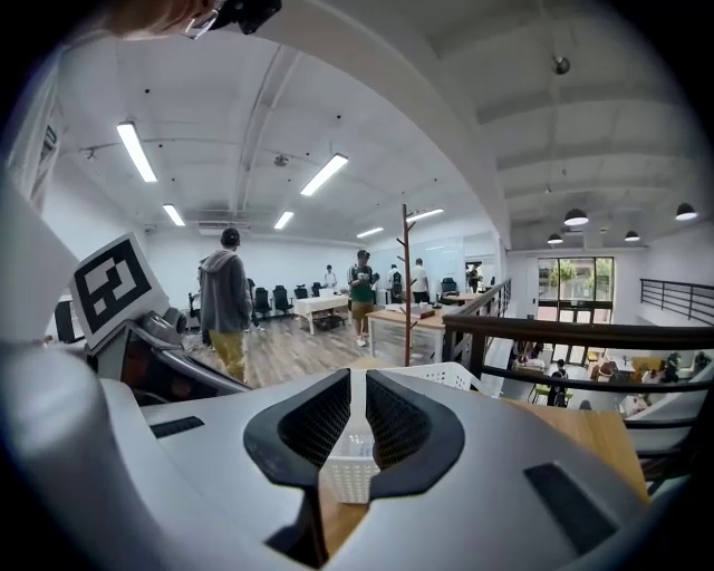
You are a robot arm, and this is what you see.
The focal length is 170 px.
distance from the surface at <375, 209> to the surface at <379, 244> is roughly 135cm
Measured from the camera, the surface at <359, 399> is 41cm away.
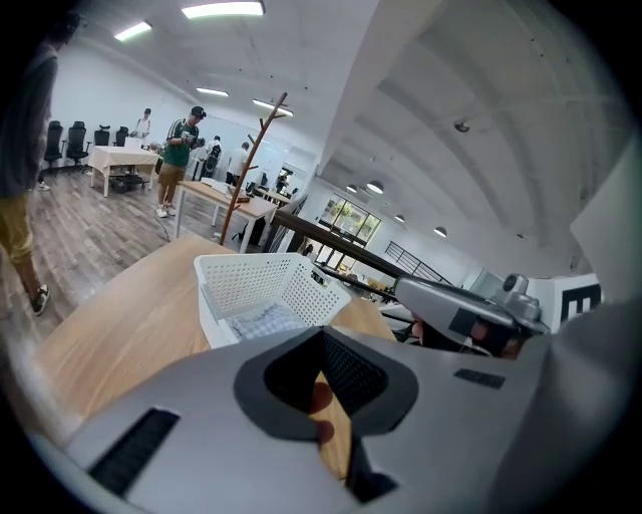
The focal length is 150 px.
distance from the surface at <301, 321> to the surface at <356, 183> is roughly 614cm
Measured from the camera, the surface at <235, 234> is 239cm away.
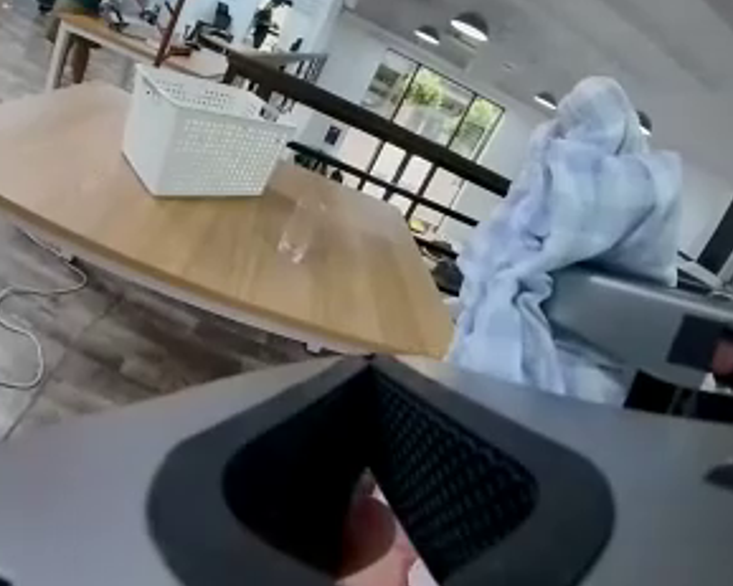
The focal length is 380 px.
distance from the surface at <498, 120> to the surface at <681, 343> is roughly 676cm
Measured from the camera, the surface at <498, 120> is 584cm away.
